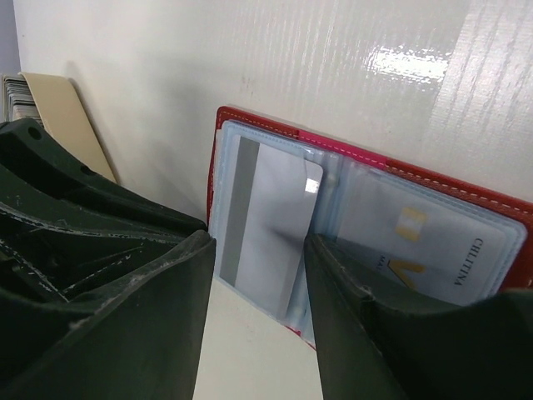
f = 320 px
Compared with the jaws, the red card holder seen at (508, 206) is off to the right.
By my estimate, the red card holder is 100 mm from the camera.
